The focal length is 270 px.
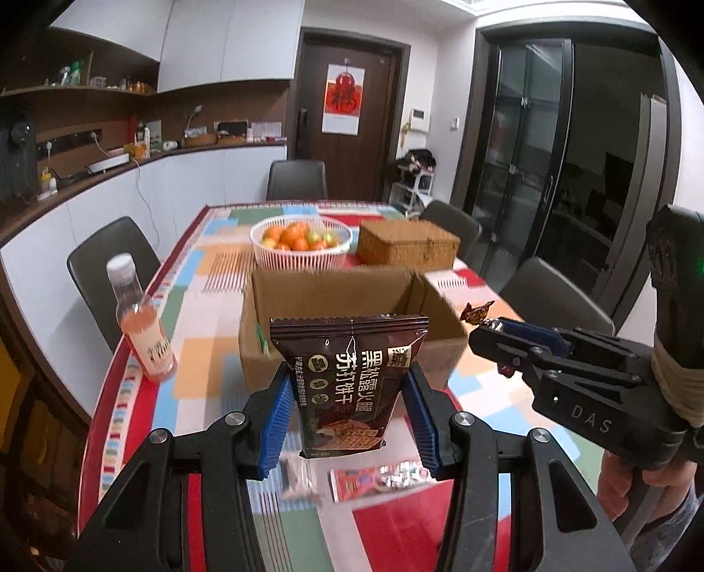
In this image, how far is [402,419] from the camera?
341 mm

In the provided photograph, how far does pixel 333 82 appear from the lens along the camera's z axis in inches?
71.21

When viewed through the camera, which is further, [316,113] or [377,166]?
[377,166]

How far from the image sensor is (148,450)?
0.177 ft

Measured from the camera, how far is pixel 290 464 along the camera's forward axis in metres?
0.252

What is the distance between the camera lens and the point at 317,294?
1.188 ft

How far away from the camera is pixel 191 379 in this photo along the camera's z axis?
34.7cm

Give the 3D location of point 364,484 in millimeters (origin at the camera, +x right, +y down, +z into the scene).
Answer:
(18, 207, 252)

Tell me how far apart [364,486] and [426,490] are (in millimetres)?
77

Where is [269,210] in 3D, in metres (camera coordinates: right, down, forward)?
(-0.321, -0.361, 1.028)

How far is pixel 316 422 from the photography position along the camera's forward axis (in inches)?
4.78

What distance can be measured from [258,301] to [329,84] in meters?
2.378

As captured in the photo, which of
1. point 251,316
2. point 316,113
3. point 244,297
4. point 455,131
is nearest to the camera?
point 244,297

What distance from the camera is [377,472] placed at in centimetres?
26.4

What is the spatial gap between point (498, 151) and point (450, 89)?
770 mm

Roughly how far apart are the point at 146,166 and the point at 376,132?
6.417ft

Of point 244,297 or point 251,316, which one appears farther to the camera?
point 251,316

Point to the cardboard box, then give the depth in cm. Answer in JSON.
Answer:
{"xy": [335, 295], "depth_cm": 36.9}

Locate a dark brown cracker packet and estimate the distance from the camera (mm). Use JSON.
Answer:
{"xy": [348, 383], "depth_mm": 109}
